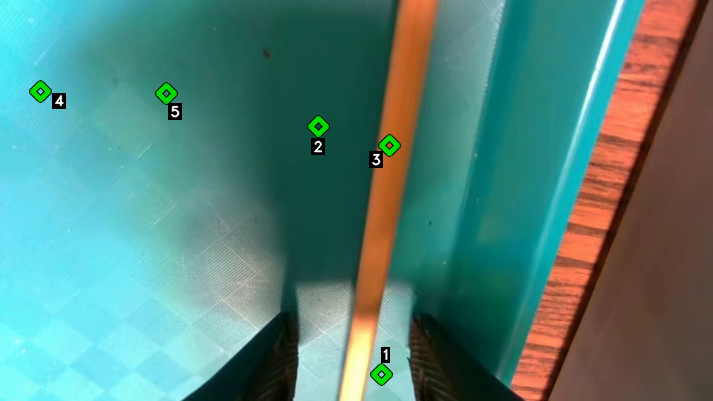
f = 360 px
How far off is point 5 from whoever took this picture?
7.5cm

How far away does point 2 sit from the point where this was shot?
7.6cm

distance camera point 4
7.5cm

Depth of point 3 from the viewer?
7.4cm

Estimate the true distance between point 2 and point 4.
5.8cm

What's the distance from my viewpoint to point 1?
10.2cm

